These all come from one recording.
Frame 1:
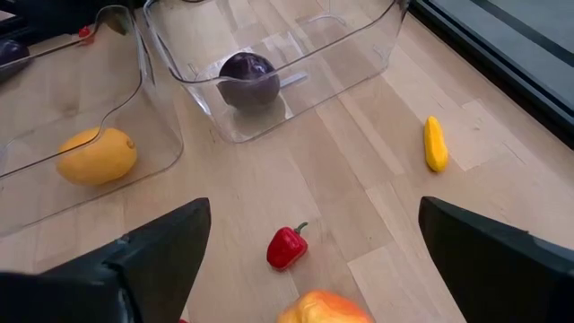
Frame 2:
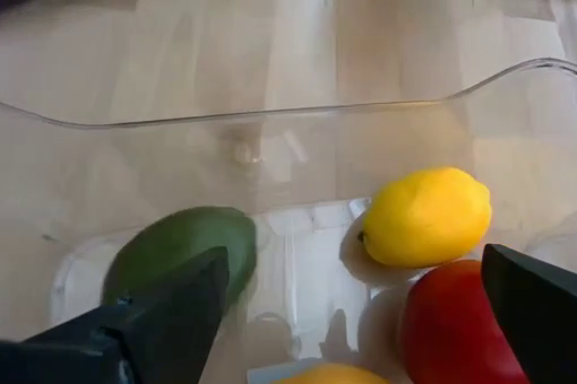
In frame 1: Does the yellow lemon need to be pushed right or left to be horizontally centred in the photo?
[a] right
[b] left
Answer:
[a]
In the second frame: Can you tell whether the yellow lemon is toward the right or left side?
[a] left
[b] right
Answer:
[b]
